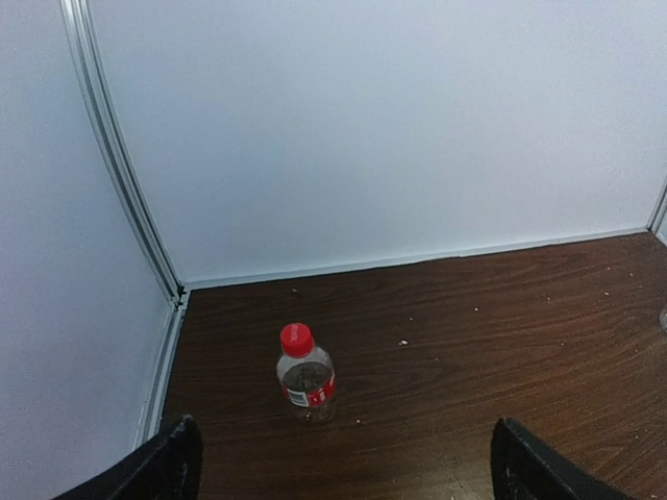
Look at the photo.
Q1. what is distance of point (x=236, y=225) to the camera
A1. I'd estimate 23.2in.

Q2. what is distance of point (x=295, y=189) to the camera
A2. I'd estimate 22.1in.

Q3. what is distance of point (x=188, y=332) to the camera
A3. I'd estimate 21.4in.

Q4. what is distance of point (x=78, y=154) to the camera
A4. I'd estimate 14.9in.

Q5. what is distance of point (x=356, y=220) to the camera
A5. I'd estimate 23.9in.

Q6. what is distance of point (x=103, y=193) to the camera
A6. I'd estimate 17.5in.

